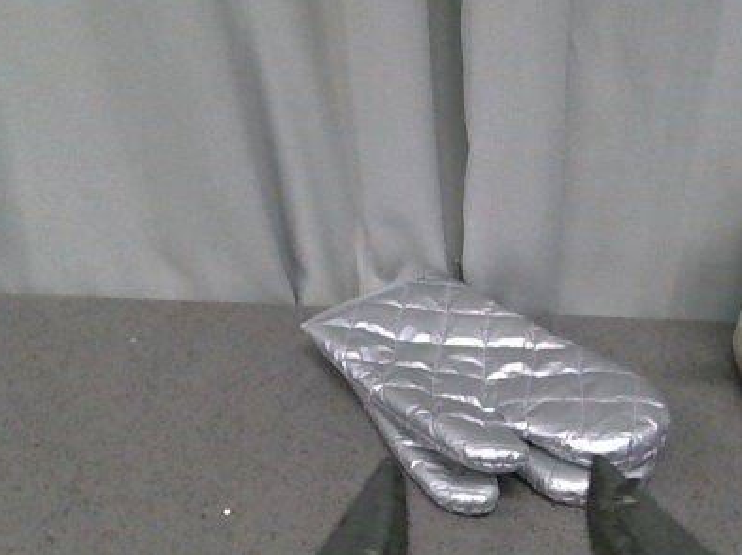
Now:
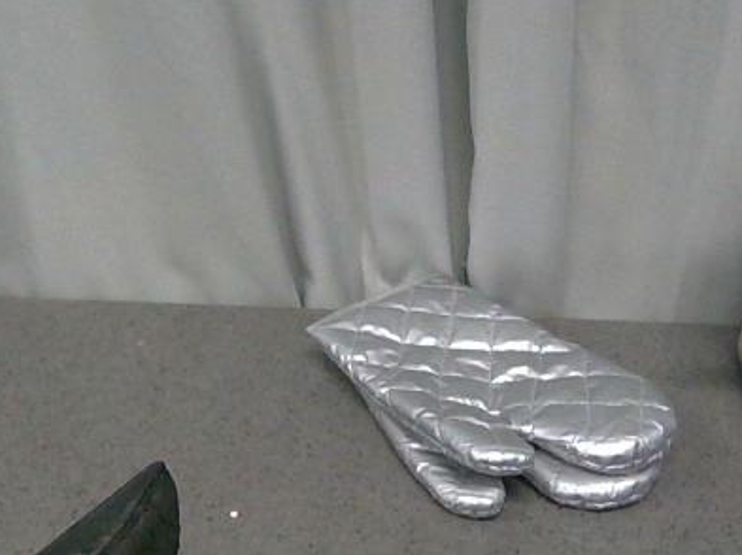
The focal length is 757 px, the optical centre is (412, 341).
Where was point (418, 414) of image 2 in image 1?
[412, 411]
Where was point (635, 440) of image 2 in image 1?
[629, 437]
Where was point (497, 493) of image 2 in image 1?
[491, 490]
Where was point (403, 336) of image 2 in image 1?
[397, 333]
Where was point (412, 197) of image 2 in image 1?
[406, 193]
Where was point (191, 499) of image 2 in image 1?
[184, 497]
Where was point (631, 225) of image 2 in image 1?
[626, 221]
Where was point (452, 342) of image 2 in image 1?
[446, 339]
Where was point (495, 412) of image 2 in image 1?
[489, 409]
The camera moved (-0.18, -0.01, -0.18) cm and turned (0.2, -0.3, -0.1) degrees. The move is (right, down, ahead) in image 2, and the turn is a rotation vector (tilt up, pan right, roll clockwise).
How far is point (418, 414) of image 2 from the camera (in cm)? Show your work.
Match in image 1: (412, 411)
Lens distortion: small
With the camera's turn undone = (412, 411) rotated by (-0.2, 0.3, 0.1) degrees = (416, 414)
Shift in x = 416 - 418 = -2 px, too small to triangulate
Depth ≈ 50.7 cm
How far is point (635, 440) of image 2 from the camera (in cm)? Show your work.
Match in image 1: (629, 437)
Lens distortion: small
With the camera's turn undone = (629, 437) rotated by (-0.2, 0.3, 0.1) degrees = (633, 440)
Shift in x = 633 - 635 = -2 px, too small to triangulate
Depth ≈ 47.7 cm
